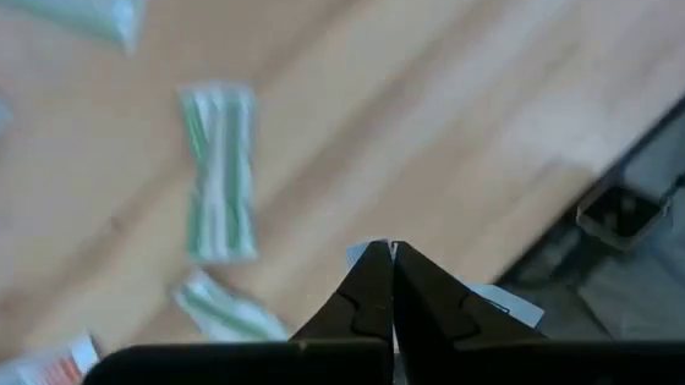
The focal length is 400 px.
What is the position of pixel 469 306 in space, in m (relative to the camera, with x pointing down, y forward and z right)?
(0.020, 0.068, 0.022)

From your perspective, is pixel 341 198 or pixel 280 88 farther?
pixel 341 198

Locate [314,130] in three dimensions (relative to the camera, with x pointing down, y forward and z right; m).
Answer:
(-0.031, 0.197, -0.014)

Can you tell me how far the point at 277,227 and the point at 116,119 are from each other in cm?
9.0

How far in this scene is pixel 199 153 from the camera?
179 mm

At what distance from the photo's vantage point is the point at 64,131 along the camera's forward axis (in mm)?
157

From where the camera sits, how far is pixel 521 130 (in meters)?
0.249

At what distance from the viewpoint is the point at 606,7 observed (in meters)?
0.235

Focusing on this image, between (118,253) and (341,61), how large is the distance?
0.138 metres

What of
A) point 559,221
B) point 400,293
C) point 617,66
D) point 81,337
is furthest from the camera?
point 559,221

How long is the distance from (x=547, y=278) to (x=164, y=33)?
0.983ft

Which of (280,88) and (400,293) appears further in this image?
(280,88)

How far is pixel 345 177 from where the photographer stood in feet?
0.705

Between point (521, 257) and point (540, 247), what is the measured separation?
0.054 ft

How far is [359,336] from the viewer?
5.9 centimetres

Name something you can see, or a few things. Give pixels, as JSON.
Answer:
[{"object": "small pale packet", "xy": [519, 307]}]

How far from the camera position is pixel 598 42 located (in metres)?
0.244

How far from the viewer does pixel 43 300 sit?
0.181m
